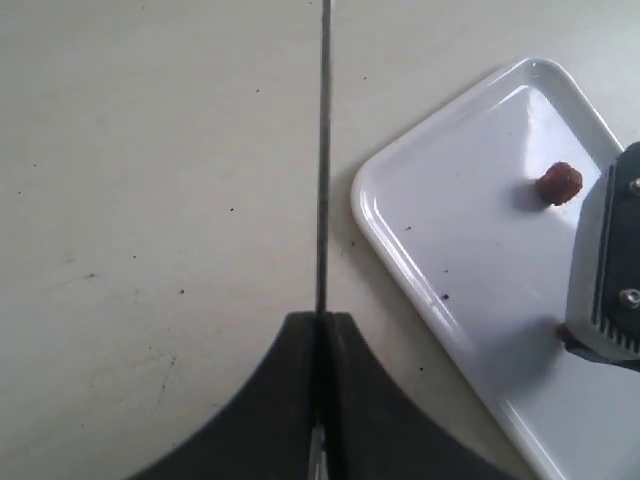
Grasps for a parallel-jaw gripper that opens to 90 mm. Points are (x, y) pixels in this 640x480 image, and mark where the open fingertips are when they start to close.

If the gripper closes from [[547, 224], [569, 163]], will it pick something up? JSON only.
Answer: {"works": true}

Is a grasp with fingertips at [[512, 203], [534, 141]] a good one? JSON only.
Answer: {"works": false, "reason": "misses"}

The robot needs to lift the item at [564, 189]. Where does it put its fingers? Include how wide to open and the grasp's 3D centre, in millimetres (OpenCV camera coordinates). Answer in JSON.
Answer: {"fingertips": [[536, 154], [564, 221]], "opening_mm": 48, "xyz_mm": [153, -20, 326]}

